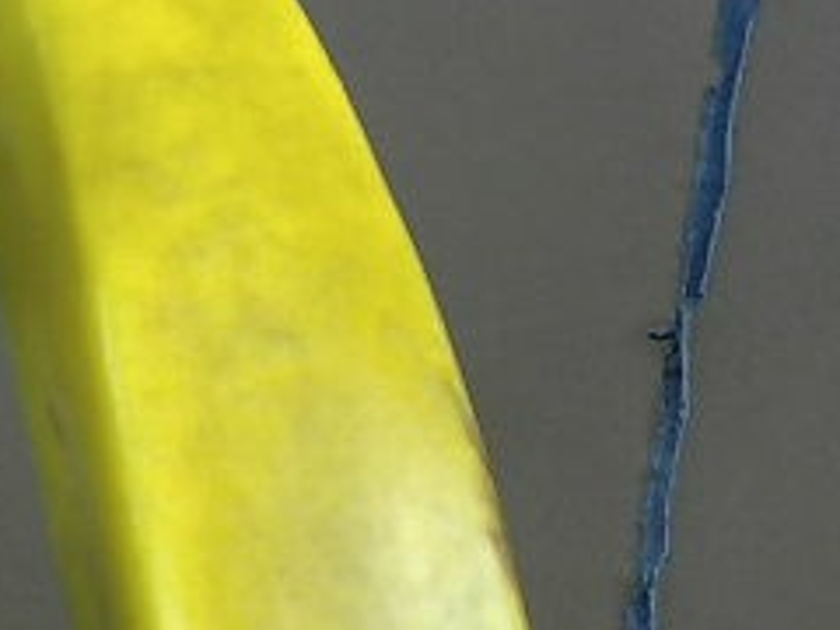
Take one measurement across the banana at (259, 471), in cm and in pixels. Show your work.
True span ~ 3.9 cm
Edges: (50, 512), (476, 430)
Span in pixels = sqrt((476 - 50)**2 + (512 - 430)**2) = 434 px
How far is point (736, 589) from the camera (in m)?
0.38
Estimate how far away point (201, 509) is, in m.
0.14
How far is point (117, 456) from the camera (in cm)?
13.6
